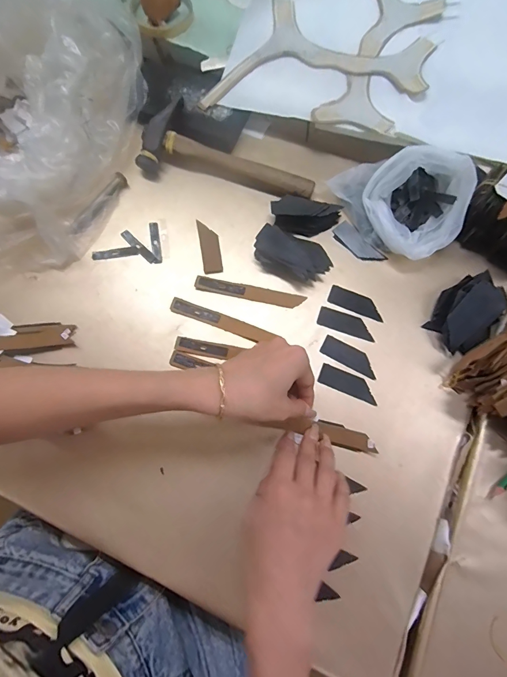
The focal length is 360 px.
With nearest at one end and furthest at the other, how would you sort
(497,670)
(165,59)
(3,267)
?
(497,670), (3,267), (165,59)

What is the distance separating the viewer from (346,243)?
43.5cm

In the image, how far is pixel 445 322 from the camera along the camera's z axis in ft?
1.292

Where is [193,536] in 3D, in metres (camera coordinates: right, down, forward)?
(-0.058, 0.193, 0.353)

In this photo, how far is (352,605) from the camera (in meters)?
0.334

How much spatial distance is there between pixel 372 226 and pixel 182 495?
359 millimetres

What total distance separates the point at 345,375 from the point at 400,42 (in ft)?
1.372

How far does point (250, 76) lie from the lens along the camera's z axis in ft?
1.498

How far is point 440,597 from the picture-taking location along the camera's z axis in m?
0.335

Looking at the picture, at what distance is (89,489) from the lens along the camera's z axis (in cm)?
36.6

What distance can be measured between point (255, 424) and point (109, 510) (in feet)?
0.553

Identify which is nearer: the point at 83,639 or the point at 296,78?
the point at 83,639

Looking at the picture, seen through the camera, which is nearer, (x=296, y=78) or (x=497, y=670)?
(x=497, y=670)

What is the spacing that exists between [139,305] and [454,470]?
380mm

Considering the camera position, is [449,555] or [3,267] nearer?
[449,555]

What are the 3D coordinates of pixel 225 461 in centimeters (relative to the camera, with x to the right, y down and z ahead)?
(-2.8, 12.5, 36.8)

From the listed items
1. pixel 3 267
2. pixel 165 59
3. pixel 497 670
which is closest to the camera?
pixel 497 670

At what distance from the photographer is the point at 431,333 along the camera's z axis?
0.408 m

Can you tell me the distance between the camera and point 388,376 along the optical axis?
0.394 meters

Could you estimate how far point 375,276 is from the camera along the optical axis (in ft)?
1.402

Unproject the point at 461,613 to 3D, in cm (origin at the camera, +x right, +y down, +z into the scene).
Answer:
(19.2, 25.3, 33.3)

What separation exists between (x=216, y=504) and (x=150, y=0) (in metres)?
0.592

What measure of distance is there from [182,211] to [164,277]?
8.6 centimetres
